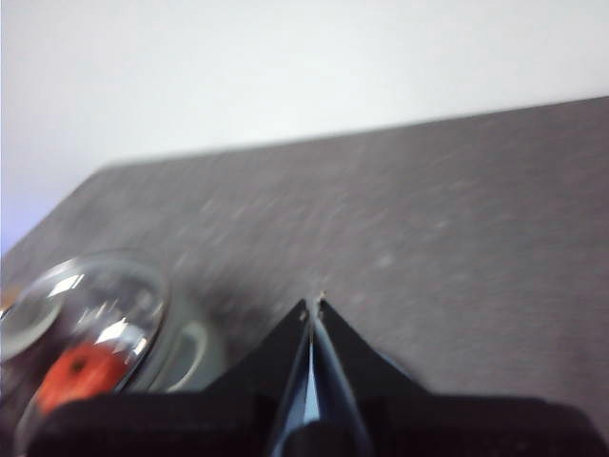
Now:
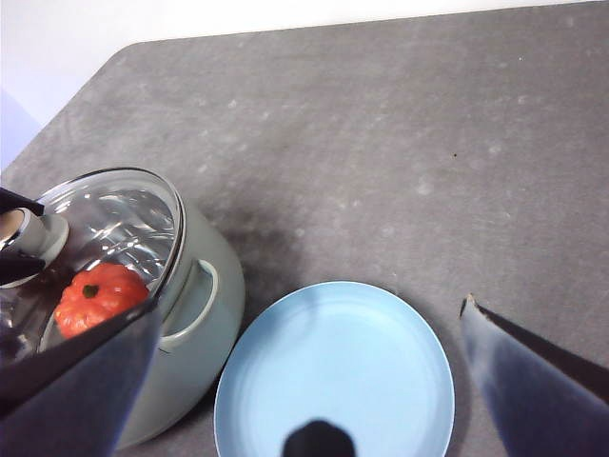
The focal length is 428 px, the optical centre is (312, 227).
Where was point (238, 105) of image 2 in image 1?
[212, 206]
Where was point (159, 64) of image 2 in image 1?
[135, 178]
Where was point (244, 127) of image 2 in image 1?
[218, 224]
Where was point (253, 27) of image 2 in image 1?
[223, 144]
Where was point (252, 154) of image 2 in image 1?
[227, 246]
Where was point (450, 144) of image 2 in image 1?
[403, 223]
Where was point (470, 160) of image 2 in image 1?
[422, 234]
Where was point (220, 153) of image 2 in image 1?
[196, 248]
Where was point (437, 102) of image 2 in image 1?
[388, 192]
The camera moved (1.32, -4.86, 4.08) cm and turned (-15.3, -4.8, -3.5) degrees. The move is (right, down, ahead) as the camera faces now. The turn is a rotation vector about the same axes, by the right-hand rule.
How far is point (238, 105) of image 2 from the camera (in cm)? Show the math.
Same point in image 1: (212, 206)
Lens distortion: small
Corrected for the turn = (212, 206) rotated by (15.3, 4.8, 3.5) degrees = (250, 83)
Parallax in y = 83 - 105 = -22 px
Pixels from centre = 83 - 227 = -144 px
Depth = (focal length · move down - pixels from centre · move ahead) / parallax = (428 · (-4.86) - (-144) · 4.08) / (-22) = (-2080.08 - (-587.52)) / (-22) = -1492.56 / (-22) = 67.8 cm
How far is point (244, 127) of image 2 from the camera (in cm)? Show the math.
Same point in image 1: (218, 224)
Lens distortion: small
Corrected for the turn = (218, 224) rotated by (15.3, 4.8, 3.5) degrees = (256, 103)
Parallax in y = 103 - 127 = -24 px
Pixels from centre = 103 - 227 = -124 px
Depth = (focal length · move down - pixels from centre · move ahead) / parallax = (428 · (-4.86) - (-124) · 4.08) / (-24) = (-2080.08 - (-505.92)) / (-24) = -1574.16 / (-24) = 65.6 cm
